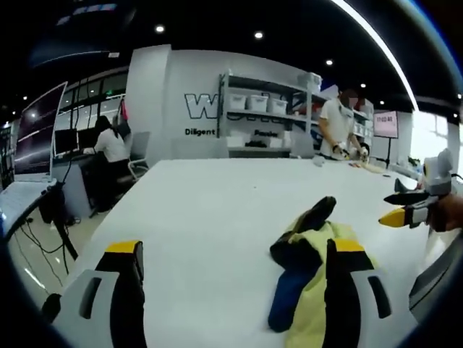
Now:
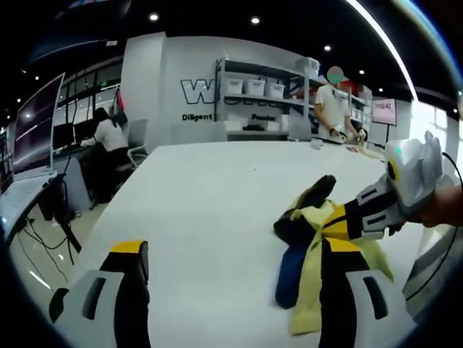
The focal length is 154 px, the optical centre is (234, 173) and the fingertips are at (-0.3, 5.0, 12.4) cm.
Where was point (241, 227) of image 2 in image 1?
[237, 248]
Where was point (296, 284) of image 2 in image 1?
[292, 309]
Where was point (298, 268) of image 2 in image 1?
[294, 293]
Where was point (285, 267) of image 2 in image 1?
[280, 290]
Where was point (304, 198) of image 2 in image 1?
[303, 220]
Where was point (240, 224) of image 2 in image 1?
[236, 245]
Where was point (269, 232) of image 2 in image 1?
[265, 255]
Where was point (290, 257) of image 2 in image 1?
[286, 280]
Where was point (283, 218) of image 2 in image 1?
[280, 241]
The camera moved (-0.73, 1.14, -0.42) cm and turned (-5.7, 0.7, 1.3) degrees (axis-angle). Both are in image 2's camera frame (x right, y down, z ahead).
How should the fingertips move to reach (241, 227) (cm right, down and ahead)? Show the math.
Same point in image 1: (237, 248)
Lens distortion: small
Corrected for the turn = (237, 248) rotated by (5.7, -0.7, -1.3) degrees = (236, 230)
Parallax in x = 236 - 241 = -5 px, too small to triangulate
Depth by eye ~ 27.9 cm
Right of the camera ~ 1.2 cm
Down from the camera ~ 10.1 cm
Offset = (right, down, depth) - fingertips = (1.2, 10.1, 27.9) - (-0.3, 5.0, 12.4) = (1.5, 5.1, 15.5) cm
Between the fingers? no
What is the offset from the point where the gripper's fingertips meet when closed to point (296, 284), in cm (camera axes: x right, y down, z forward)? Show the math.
Same point in image 1: (292, 309)
Lens distortion: too large to triangulate
Depth by eye ~ 14.1 cm
Right of the camera ~ 7.6 cm
Down from the camera ~ 13.5 cm
Offset = (right, down, depth) - fingertips = (7.6, 13.5, 14.1) - (-0.3, 5.0, 12.4) = (7.9, 8.5, 1.7) cm
Between the fingers? no
